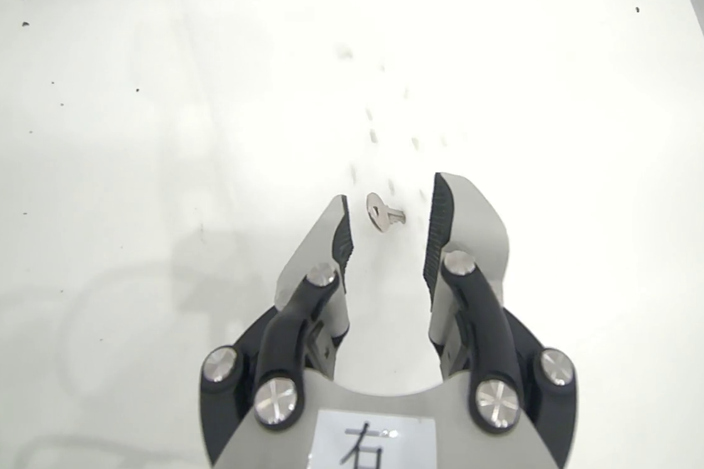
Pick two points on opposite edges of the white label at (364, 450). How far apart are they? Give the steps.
Actual size ≈ 2.1 cm
Edge pixels: (312, 446), (436, 457)
Apparent size = √((436 − 312)² + (457 − 446)²) = 124 px
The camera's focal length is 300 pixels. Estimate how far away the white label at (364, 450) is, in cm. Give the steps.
Distance from the camera = focal length × actual size / apparent size = 300 × 2.1 / 124 = 5.1 cm
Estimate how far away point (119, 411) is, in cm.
12.7
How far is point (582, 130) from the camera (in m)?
0.20
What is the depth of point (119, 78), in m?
0.15
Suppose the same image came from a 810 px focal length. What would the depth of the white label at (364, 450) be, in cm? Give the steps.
Distance from the camera = focal length × actual size / apparent size = 810 × 2.1 / 124 = 13.7 cm
